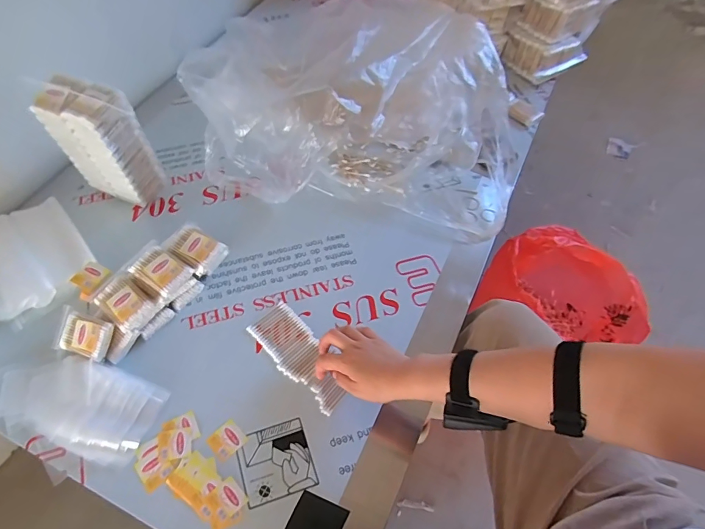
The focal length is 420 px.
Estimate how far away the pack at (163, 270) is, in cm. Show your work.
Opposite edges: (138, 253), (181, 293)
Actual size ≈ 8.5 cm
Size in pixels = √((181 - 138)² + (293 - 253)²) = 59 px
Depth = focal length × actual size / size in pixels = 420 × 8.5 / 59 = 60.5 cm
